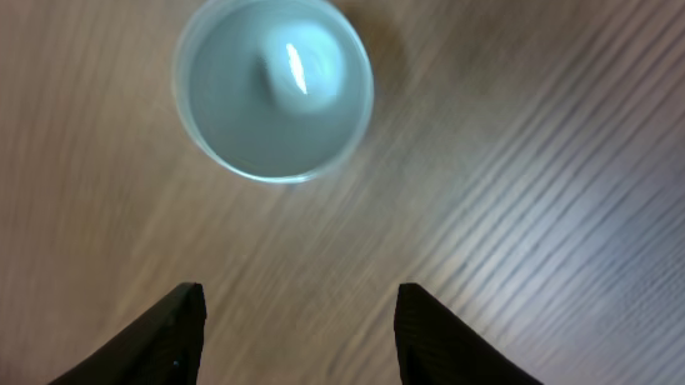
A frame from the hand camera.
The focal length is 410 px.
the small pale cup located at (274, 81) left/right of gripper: Left.
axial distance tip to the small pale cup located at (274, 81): 16 centimeters.
